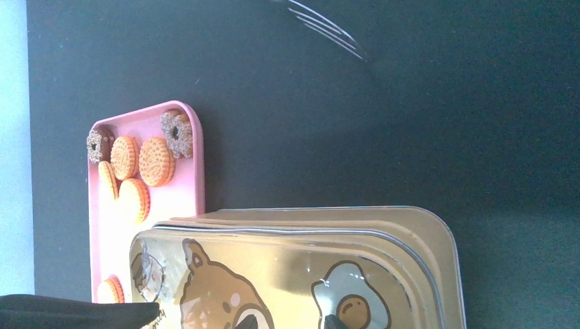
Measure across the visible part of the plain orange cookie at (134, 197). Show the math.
Real size ~ 4.5 cm
Edges: (134, 178), (134, 223)
Size in the image = 223 - 178 = 45 px
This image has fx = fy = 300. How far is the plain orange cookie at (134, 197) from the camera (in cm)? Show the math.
Depth = focal length * real size / size in the image = 300 * 4.5 / 45 = 30.0 cm
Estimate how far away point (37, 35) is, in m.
0.536
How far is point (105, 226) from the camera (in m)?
0.359
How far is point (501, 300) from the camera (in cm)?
13.0
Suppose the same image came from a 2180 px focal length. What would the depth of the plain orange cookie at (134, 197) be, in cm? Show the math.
Depth = focal length * real size / size in the image = 2180 * 4.5 / 45 = 218.0 cm
